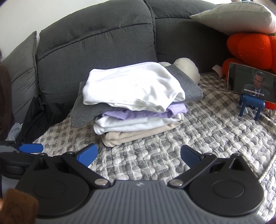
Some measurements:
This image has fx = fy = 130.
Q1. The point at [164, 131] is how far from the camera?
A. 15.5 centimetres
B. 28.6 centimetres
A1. B

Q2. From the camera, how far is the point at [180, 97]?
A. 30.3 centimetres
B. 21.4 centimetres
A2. B

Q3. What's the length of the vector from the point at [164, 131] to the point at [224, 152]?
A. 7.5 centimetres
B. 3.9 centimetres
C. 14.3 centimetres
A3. C

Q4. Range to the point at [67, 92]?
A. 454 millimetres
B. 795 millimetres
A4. A

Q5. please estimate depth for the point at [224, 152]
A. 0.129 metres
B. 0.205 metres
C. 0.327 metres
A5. B

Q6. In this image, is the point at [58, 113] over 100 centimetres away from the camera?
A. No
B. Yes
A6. A

